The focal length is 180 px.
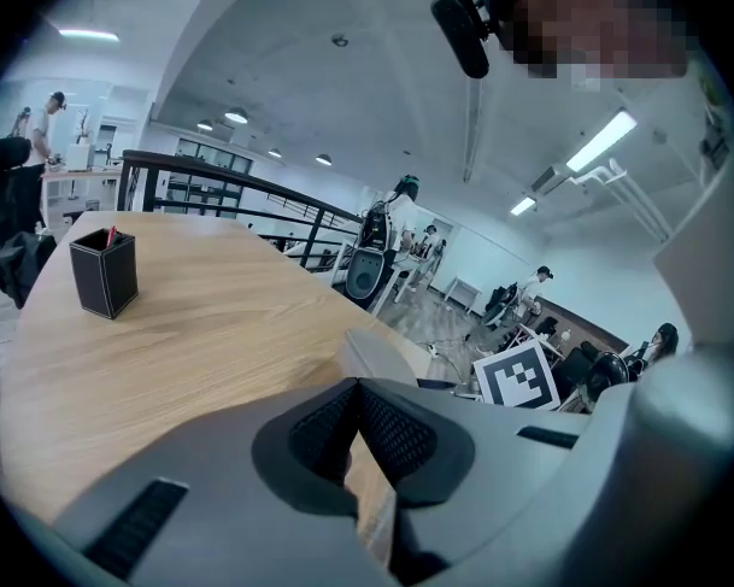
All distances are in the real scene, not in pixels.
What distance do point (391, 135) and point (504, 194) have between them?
3.372 meters

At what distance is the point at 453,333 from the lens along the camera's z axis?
2.997 meters

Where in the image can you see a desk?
(84, 174)

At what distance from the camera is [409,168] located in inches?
183.32

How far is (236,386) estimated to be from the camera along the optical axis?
0.206 m

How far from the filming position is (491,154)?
2.762 m

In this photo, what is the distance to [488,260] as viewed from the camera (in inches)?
180.74

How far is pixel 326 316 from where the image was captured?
468 millimetres

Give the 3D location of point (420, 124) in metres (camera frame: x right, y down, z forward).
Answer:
(1.180, -3.631, 2.971)

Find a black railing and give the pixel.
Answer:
[221, 191]

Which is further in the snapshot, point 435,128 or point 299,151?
point 299,151

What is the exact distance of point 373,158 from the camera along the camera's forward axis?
15.512 ft

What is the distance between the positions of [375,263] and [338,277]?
1142mm

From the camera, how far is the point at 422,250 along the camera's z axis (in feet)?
13.398

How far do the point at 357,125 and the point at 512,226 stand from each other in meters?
4.997

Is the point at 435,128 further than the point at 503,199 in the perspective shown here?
No

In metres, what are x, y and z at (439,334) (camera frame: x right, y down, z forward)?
(1.123, 0.641, 2.702)

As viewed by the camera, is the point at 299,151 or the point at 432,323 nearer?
the point at 432,323

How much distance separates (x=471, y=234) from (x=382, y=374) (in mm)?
5617
